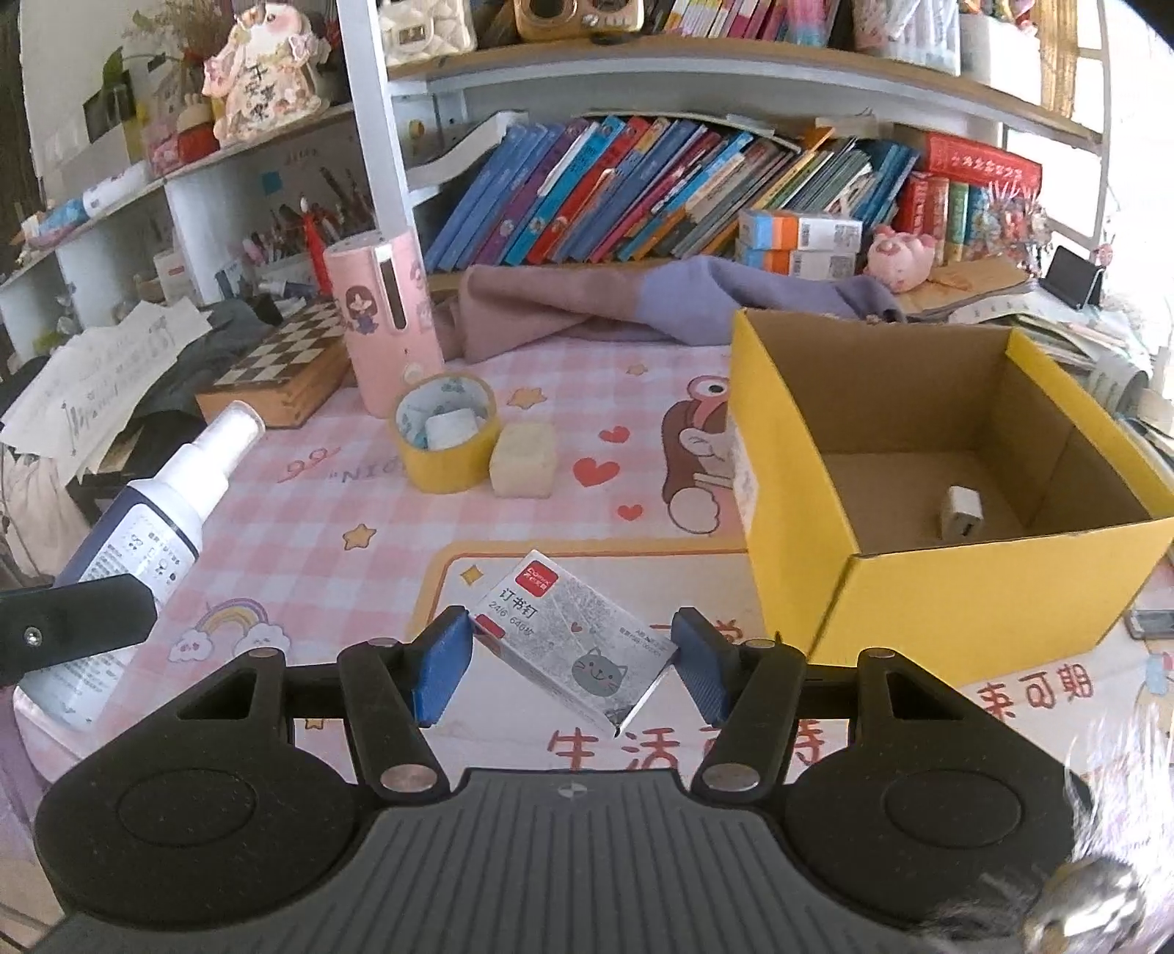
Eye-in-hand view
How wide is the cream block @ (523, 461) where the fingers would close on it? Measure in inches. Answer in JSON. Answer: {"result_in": 1.9}
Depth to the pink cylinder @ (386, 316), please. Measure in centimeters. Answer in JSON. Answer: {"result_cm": 42.9}
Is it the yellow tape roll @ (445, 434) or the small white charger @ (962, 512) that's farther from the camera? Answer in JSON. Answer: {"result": "yellow tape roll"}
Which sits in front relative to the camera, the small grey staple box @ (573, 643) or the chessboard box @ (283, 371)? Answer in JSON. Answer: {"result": "small grey staple box"}
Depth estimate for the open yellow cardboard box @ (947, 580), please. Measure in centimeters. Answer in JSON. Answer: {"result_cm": 17.0}
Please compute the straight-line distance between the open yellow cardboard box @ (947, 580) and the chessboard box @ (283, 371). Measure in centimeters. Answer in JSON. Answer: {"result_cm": 56.3}
